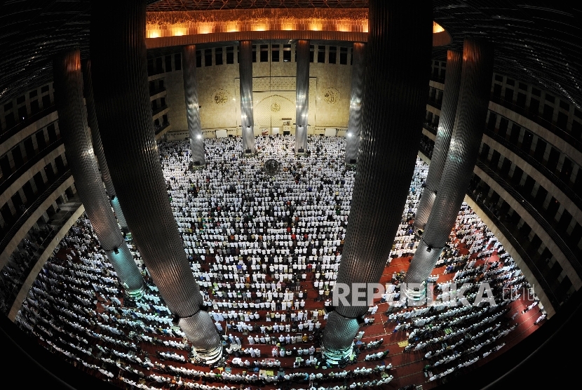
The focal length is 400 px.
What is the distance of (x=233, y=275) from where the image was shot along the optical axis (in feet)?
77.9

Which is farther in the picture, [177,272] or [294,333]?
[294,333]

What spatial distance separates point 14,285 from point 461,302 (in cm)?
2282

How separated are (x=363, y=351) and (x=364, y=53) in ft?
85.0

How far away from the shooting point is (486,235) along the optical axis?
2833 centimetres

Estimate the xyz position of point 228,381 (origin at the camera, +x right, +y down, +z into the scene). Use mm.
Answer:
(-2788, 8272, 17859)

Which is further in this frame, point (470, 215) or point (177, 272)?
point (470, 215)

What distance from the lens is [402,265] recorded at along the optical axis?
84.3 ft

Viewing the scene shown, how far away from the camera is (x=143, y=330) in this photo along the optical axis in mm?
20594

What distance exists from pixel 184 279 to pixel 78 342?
23.9 ft

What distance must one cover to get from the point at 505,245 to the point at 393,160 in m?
15.3

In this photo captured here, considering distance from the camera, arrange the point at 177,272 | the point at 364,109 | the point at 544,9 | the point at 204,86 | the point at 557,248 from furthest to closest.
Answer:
1. the point at 204,86
2. the point at 557,248
3. the point at 177,272
4. the point at 364,109
5. the point at 544,9

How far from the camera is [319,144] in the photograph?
45531mm

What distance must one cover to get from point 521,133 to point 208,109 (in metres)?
33.3

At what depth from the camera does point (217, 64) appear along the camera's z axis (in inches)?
1791

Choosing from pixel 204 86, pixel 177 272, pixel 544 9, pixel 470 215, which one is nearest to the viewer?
pixel 544 9

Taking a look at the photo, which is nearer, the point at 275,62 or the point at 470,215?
the point at 470,215

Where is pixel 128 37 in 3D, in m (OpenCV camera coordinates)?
(-4.75, -4.61, 11.77)

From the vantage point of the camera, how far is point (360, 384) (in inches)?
693

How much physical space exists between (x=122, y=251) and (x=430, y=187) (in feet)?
63.3

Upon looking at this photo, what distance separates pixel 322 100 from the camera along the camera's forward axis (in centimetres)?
4844

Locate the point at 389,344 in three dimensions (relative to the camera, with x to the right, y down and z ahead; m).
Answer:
(4.86, 7.34, 19.81)

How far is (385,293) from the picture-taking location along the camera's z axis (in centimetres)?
2302
